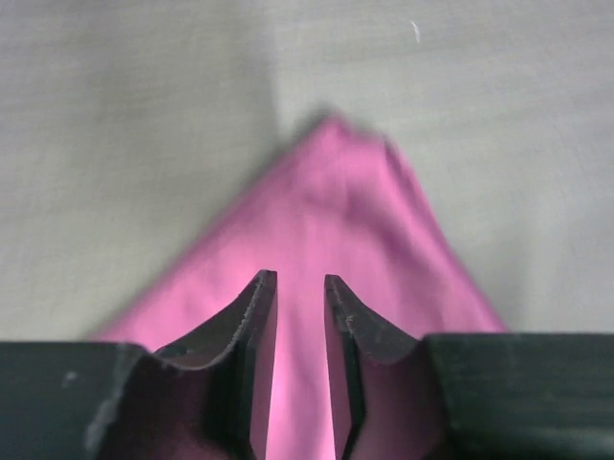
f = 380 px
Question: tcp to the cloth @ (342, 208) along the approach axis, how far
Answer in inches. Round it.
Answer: Still 2 inches.

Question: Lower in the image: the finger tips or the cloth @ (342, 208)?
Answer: In the image, the finger tips appear lower than the cloth @ (342, 208).

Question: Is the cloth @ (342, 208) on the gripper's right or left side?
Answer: Right, that's it.

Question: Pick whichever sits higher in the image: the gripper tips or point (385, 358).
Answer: In the image, the gripper tips appear higher than point (385, 358).

